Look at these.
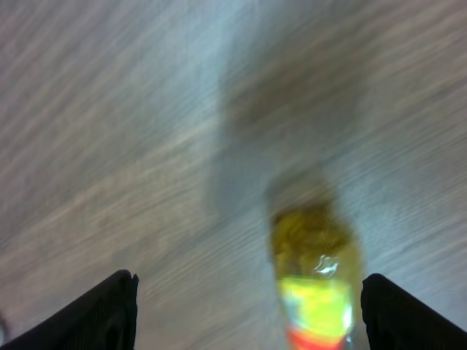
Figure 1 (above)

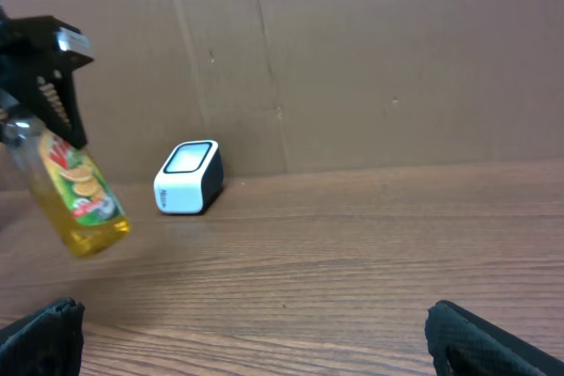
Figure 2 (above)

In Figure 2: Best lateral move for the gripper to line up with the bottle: left.
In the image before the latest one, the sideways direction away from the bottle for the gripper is left.
